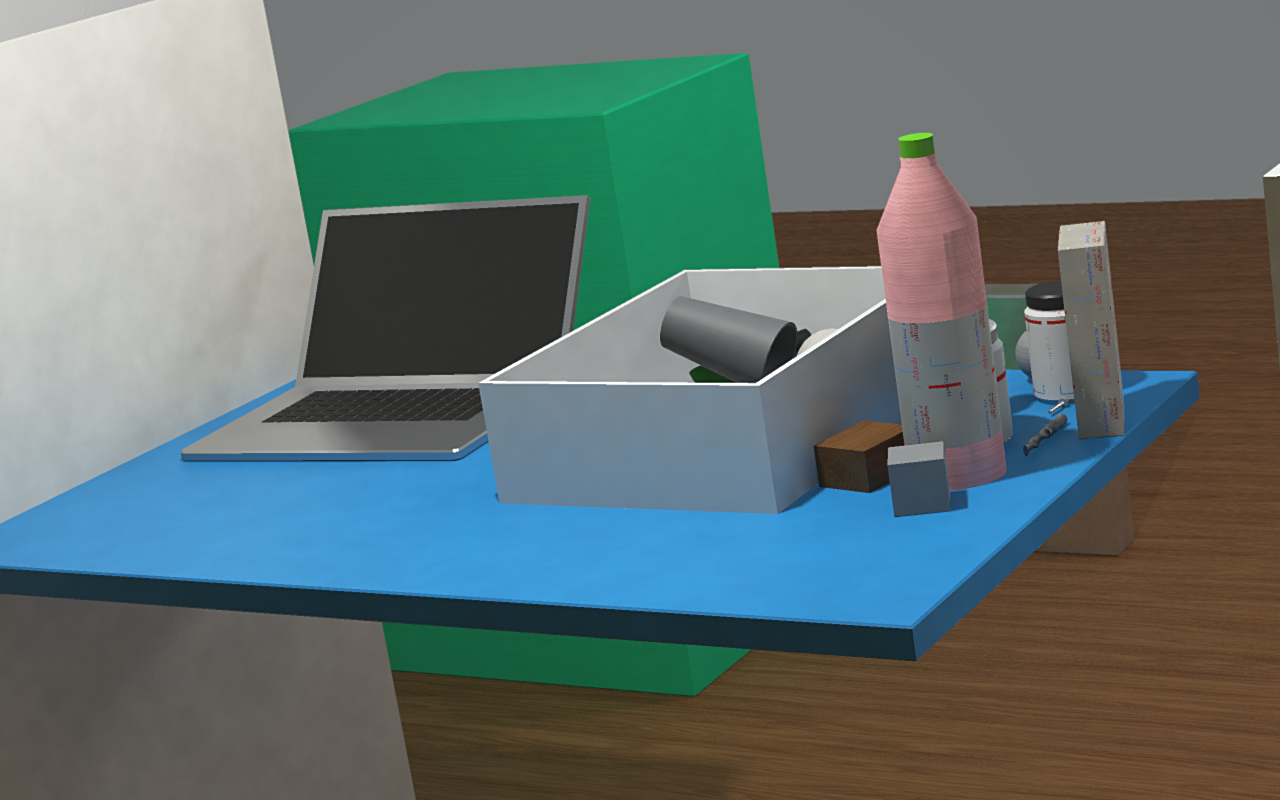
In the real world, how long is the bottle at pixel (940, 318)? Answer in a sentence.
The longest measurement of the bottle at pixel (940, 318) is around 0.32m.
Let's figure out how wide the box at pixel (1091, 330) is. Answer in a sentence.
The estimated width of the box at pixel (1091, 330) is 0.04m.
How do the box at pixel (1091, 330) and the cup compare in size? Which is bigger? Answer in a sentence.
Of the box at pixel (1091, 330) and the cup, the object with the longer maximum extent is the box.
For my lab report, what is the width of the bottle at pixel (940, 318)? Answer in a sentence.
Measured across, the bottle at pixel (940, 318) comes to 0.09m.
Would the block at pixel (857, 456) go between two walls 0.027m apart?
No
